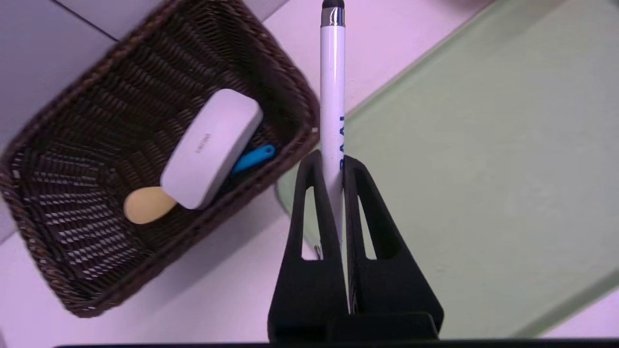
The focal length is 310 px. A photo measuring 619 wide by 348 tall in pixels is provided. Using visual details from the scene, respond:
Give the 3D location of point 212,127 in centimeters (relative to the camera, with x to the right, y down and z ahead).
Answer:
(-9.8, -4.9, 31.8)

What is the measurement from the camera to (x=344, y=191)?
0.310ft

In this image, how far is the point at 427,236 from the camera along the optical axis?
0.306 metres

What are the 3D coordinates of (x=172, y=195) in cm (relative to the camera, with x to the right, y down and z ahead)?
(-14.0, 2.0, 32.0)

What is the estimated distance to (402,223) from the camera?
31.4 cm

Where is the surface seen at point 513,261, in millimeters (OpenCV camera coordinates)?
(190, 79, 286)

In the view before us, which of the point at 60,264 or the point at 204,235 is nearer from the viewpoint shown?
the point at 204,235

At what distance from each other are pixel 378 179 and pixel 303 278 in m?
0.271

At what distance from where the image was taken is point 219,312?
0.352 meters

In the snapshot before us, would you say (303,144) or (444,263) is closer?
(303,144)

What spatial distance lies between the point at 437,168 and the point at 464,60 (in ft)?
0.379

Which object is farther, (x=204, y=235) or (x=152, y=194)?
(x=152, y=194)

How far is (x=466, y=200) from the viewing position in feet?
0.990

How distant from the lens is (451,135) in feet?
1.025

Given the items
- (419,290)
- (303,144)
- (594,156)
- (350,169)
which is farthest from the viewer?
(594,156)

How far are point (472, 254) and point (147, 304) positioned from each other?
1.215ft

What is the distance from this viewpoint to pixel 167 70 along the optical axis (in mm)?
331

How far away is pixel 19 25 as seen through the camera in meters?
0.242

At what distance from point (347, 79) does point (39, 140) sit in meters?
0.328

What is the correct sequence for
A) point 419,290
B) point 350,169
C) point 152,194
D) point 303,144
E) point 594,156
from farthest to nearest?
point 152,194 > point 594,156 > point 303,144 > point 350,169 > point 419,290

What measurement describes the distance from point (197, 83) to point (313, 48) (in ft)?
0.467

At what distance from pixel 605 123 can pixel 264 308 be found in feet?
1.238

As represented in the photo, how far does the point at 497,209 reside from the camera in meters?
0.294
